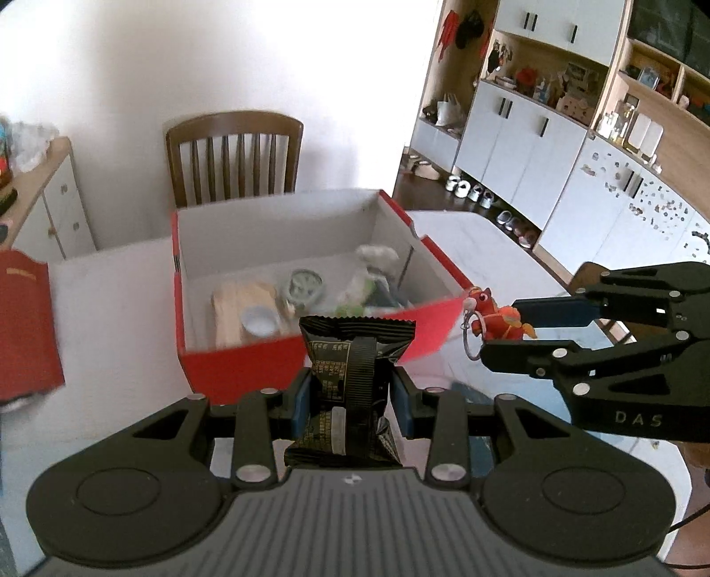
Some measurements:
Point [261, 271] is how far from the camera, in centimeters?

43.6 cm.

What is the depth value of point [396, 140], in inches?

It's 50.2 in away.

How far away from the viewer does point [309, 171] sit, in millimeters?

About 1209 mm from the camera.

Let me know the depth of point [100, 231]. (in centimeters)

Close to 93.0 cm.

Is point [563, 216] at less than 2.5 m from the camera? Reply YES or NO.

YES.

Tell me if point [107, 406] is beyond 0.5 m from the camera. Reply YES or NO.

NO.

